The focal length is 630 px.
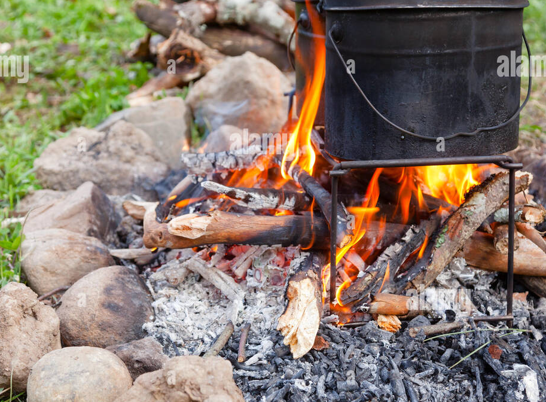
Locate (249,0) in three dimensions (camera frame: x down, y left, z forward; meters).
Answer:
(-1.73, 0.21, 5.40)

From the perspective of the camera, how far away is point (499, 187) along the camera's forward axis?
9.76 feet

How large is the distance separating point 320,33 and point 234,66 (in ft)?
5.77

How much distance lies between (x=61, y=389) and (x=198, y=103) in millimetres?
2897

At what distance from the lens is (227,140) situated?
413cm

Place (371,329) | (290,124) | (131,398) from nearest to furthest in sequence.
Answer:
(131,398), (371,329), (290,124)

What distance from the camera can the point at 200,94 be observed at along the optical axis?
16.0ft

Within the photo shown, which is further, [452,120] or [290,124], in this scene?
[290,124]

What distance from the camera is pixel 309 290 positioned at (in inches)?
107

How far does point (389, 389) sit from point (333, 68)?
1340 mm

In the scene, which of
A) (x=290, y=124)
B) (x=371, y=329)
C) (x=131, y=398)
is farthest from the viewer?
(x=290, y=124)

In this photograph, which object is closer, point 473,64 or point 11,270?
point 473,64

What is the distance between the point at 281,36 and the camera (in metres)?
5.42

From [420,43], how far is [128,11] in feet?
17.4

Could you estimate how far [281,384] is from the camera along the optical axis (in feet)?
8.42

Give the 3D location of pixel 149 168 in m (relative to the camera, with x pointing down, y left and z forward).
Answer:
(-0.22, 0.84, 4.30)

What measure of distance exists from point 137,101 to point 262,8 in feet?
4.39

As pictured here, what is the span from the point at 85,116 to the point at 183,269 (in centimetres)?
239

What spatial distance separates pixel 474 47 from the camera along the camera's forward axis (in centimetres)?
252

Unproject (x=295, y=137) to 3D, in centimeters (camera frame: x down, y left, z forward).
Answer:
(-34, -12, 341)

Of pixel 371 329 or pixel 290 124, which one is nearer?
pixel 371 329

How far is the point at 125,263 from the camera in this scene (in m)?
3.46

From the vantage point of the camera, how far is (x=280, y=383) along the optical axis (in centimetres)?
257
